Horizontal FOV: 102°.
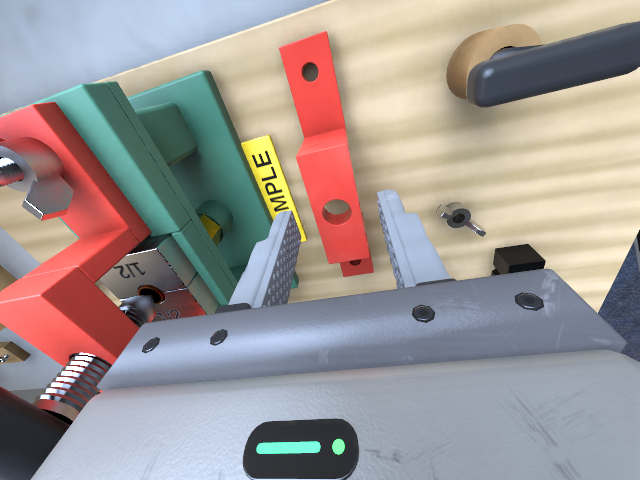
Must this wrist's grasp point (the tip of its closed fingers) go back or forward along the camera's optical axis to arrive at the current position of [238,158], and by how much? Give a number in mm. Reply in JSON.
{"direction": "forward", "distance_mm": 27}

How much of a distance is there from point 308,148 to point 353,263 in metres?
0.12

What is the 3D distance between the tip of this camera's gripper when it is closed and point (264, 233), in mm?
83

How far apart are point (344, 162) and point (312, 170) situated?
0.058 feet

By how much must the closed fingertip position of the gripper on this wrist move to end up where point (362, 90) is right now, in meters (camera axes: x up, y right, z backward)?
(0.079, 0.017, -0.010)

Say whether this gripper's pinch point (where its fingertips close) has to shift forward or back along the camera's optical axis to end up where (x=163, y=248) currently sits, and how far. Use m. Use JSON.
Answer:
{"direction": "back", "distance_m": 0.030}

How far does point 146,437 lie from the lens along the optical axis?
4.9 cm

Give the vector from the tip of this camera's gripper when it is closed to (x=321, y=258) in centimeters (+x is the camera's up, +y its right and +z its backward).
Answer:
(-3.1, -0.8, -8.7)

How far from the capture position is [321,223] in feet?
0.52

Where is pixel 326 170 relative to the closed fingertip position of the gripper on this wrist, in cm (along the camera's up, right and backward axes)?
(2.4, -0.6, 1.1)

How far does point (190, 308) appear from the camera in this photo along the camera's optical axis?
0.14 m

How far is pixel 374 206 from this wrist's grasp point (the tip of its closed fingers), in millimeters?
65

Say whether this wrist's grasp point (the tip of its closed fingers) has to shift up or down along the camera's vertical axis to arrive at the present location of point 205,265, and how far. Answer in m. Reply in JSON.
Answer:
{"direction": "down", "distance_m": 0.028}

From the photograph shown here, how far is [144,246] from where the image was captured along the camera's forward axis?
124 millimetres

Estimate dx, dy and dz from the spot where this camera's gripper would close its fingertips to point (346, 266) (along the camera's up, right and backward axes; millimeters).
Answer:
(-38, 14, -78)

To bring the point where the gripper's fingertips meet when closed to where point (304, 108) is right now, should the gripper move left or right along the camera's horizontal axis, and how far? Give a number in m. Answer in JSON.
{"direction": "left", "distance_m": 0.020}

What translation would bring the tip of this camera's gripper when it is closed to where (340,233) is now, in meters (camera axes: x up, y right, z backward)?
(-0.010, 0.003, -0.011)

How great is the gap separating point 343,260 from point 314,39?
0.425ft

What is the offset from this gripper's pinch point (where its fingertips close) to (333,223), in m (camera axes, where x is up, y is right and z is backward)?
(-0.004, -0.001, -0.009)

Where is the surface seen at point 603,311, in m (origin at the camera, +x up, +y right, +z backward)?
(-0.333, 1.320, -1.203)
